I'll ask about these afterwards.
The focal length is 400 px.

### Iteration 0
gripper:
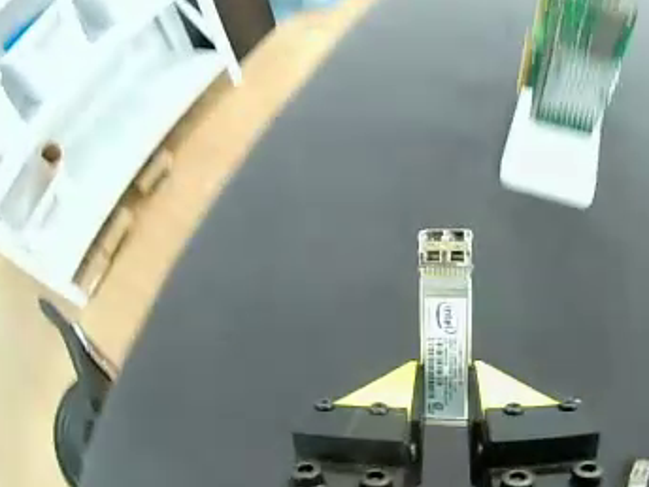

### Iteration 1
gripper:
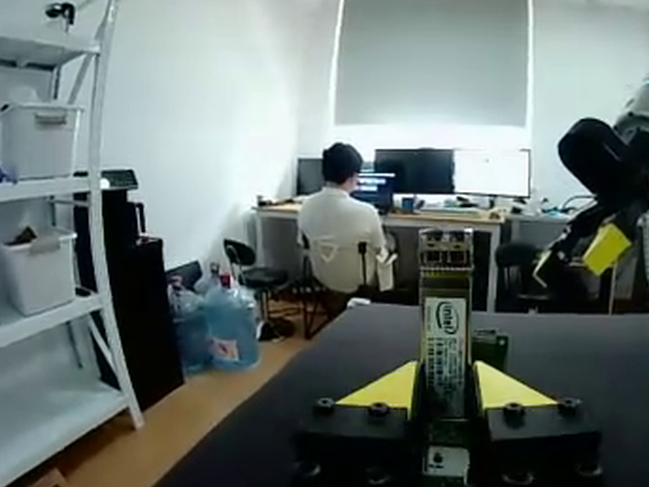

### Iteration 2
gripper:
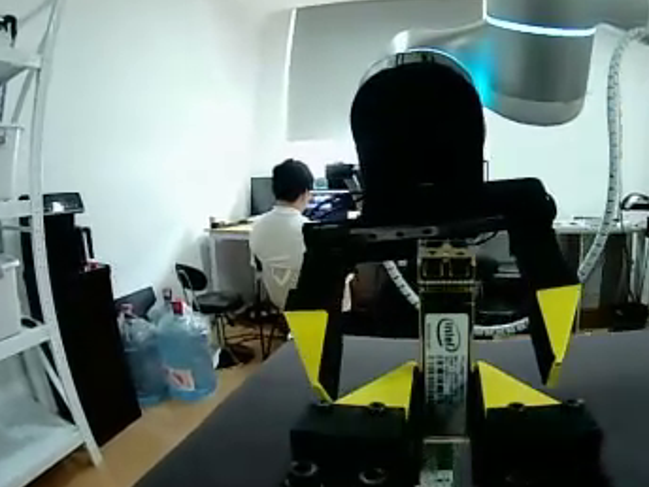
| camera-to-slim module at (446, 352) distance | 4 in |
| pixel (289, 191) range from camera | 85 in |
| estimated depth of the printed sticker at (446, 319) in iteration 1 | 4 in |
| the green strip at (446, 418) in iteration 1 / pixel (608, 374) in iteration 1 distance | 19 in |
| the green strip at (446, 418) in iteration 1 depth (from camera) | 4 in |
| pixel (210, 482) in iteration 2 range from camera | 13 in |
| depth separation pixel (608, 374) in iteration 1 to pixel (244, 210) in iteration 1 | 100 in |
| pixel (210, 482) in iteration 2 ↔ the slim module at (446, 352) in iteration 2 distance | 13 in |
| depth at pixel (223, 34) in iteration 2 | 111 in |
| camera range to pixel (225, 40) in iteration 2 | 113 in |
